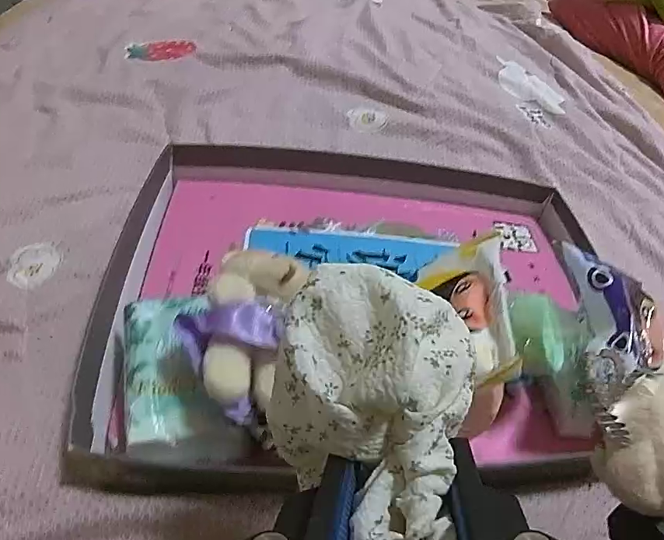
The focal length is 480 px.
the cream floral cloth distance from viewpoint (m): 0.101
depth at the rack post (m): no rack post in view
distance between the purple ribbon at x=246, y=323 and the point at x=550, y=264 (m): 0.243
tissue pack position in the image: x=152, y=385
